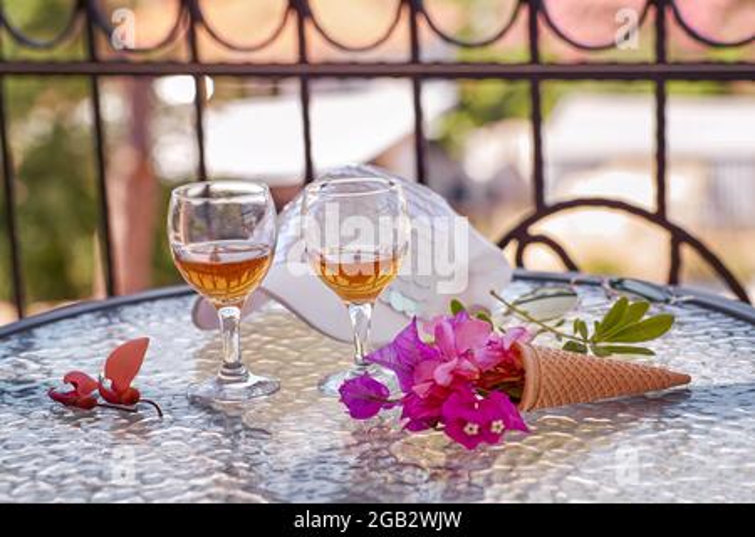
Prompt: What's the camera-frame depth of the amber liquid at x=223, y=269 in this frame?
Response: Estimated at 1306 mm.

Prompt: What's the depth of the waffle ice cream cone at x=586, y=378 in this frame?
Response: Estimated at 1256 mm.

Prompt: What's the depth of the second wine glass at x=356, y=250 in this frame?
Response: Estimated at 1298 mm.

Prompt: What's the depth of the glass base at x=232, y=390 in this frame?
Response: Estimated at 1320 mm.

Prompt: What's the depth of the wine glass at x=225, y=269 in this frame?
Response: Estimated at 1307 mm.

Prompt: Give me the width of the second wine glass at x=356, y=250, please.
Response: My estimate is 63 mm.

